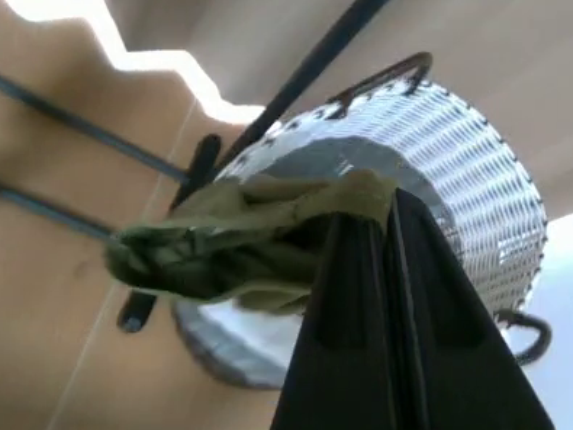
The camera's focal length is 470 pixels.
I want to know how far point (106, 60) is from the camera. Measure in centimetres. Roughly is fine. I'd say 81 cm.
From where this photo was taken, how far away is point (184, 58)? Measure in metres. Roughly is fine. Somewhere near 0.88 m.
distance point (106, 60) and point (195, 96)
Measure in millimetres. Somewhere around 151 mm.
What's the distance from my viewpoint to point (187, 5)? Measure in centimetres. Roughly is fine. Estimated at 83 cm.
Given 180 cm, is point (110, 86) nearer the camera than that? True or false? True.
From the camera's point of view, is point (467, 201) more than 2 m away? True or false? False.
